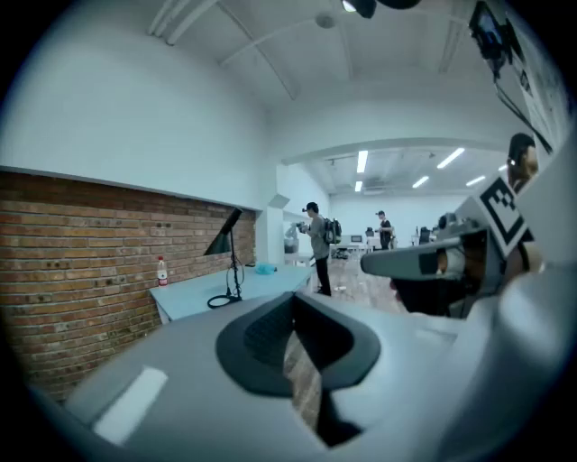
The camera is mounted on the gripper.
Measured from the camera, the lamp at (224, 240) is 0.6 m away.
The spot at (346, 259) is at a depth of 5.0 m.
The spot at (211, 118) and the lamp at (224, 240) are 1.2 m apart.
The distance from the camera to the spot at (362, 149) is 1.4 m.
